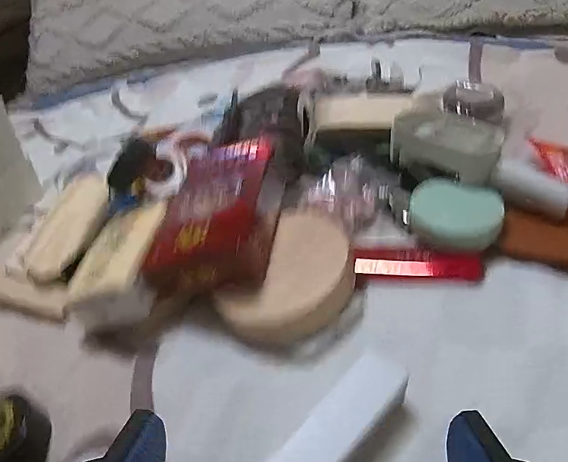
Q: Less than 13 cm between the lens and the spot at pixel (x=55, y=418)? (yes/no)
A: no
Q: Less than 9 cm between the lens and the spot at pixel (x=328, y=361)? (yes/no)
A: no
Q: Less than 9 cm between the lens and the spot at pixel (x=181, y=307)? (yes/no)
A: no
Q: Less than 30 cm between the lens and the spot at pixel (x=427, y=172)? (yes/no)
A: yes
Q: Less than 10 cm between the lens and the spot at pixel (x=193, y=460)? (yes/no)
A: no
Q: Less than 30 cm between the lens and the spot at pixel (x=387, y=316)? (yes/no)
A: yes
